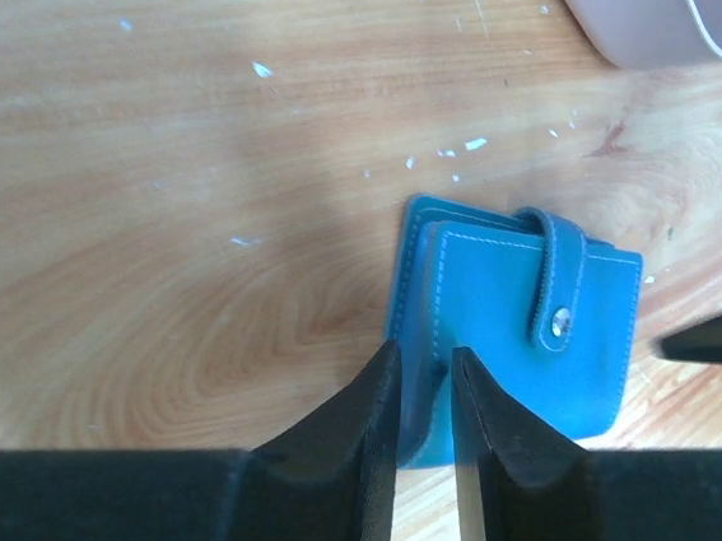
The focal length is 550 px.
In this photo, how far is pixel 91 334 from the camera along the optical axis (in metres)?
0.121

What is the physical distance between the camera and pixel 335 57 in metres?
0.142

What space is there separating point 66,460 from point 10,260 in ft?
0.296

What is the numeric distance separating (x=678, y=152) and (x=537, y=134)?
0.328 ft

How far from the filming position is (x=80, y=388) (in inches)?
4.75

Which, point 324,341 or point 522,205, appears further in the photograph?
point 522,205

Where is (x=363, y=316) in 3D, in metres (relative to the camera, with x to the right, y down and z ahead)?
(0.001, 0.013, 0.156)

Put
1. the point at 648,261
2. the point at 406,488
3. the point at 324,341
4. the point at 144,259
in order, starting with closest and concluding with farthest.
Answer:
the point at 144,259
the point at 324,341
the point at 406,488
the point at 648,261

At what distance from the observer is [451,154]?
166 mm

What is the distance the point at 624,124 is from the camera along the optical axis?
21.1 centimetres

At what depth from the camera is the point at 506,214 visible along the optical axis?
180 mm

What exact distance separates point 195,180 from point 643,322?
20.6 cm

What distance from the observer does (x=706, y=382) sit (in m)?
0.286

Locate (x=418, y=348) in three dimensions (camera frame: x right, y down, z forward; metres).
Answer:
(0.016, 0.021, 0.147)

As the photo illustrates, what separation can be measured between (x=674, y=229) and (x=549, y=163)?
99 millimetres

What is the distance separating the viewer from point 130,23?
0.385 ft

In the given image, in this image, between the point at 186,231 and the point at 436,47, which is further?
the point at 436,47

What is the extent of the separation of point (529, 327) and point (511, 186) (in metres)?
0.049

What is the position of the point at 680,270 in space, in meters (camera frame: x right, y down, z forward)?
(0.157, 0.000, 0.253)

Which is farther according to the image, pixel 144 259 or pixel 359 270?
pixel 359 270

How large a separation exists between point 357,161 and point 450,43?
47 mm

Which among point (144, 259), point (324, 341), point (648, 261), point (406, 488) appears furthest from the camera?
point (648, 261)

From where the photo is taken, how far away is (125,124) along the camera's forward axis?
0.119m
